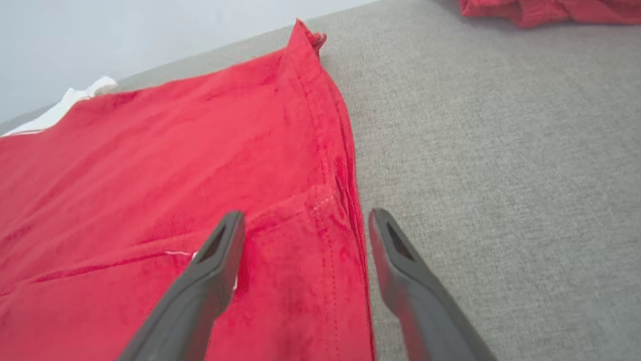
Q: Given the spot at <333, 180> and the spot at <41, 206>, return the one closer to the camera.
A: spot at <333, 180>
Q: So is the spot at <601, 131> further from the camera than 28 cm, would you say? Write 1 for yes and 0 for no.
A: 0
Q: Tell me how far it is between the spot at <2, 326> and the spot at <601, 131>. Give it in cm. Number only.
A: 35.0
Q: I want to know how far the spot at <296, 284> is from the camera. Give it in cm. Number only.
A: 14.3
